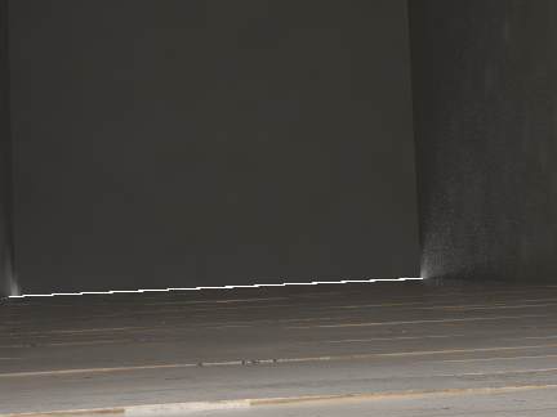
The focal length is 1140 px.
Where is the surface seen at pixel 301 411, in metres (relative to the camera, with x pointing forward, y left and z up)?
(1.06, -0.02, -0.19)

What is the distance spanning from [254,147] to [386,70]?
1.03 metres

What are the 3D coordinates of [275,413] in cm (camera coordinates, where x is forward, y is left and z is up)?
(105, 0, -19)

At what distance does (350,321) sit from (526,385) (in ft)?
4.58

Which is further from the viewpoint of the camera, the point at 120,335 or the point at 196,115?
the point at 196,115

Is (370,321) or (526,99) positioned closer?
(370,321)

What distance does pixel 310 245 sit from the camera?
7.52 m

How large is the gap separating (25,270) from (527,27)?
12.2 ft

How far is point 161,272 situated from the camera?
24.3 ft

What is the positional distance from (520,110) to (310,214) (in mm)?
2438

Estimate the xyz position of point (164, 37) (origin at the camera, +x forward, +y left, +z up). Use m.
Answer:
(7.49, 0.75, 1.12)

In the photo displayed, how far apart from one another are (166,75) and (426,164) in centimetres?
179

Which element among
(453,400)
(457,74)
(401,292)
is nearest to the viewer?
(453,400)

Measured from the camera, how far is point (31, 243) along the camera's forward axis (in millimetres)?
7340

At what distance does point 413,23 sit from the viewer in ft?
24.6

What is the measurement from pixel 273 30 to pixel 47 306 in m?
3.54

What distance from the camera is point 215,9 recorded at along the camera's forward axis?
24.7 feet

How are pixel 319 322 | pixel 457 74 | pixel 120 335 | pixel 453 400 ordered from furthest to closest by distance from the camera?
1. pixel 457 74
2. pixel 319 322
3. pixel 120 335
4. pixel 453 400

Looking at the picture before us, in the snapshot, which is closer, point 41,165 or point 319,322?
point 319,322

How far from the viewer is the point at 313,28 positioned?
24.9 feet

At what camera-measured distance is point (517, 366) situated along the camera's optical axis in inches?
53.9

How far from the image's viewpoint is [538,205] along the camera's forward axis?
513 centimetres

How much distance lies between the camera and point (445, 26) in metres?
6.65
